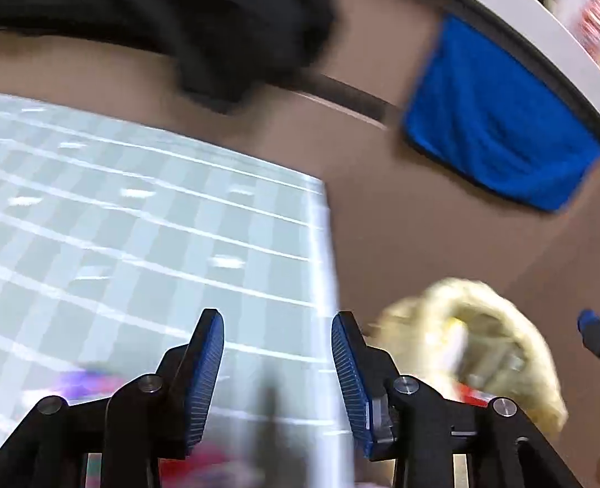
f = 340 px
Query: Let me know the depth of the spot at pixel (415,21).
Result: 29.2 cm
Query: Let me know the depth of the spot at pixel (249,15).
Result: 26.0 cm
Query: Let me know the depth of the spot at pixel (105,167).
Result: 29.0 cm
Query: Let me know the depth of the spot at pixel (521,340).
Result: 36.1 cm
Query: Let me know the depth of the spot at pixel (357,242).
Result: 49.5 cm
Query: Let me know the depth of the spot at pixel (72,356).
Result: 16.5 cm
